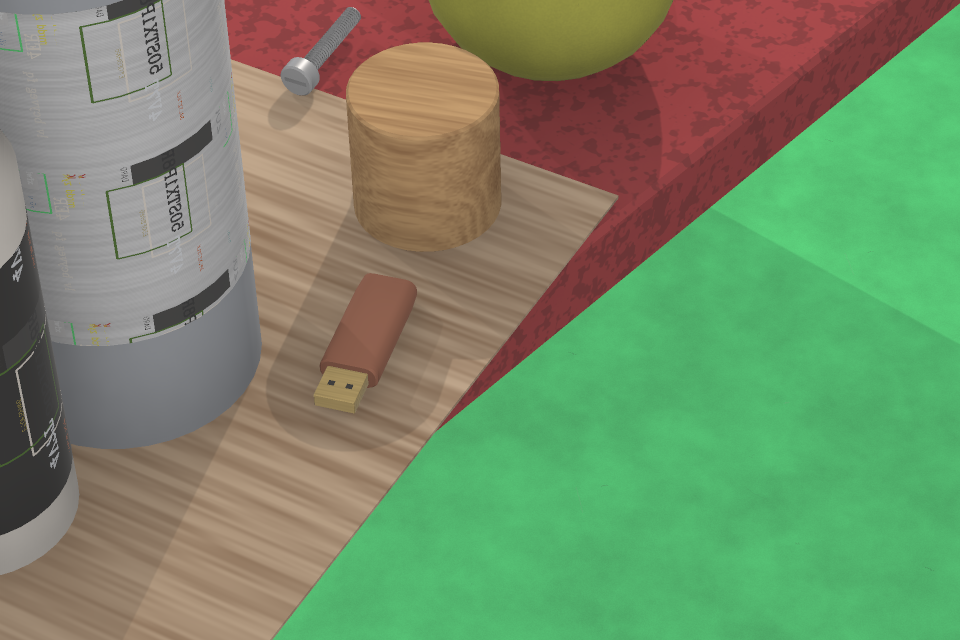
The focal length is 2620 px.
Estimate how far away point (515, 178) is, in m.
0.80
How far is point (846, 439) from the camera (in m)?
1.79
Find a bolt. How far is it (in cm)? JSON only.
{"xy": [307, 67], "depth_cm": 82.2}
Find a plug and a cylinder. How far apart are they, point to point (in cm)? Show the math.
Plug: at (364, 341), depth ~ 73.7 cm
Cylinder: at (424, 146), depth ~ 74.6 cm
Difference in the image plane ~ 5.8 cm
Depth difference = 74.6 - 73.7 = 0.9 cm
Distance = sqrt(difference in the image plane**2 + depth difference**2) = sqrt(5.8**2 + 0.9**2) = 5.9 cm
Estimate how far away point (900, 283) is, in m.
1.90
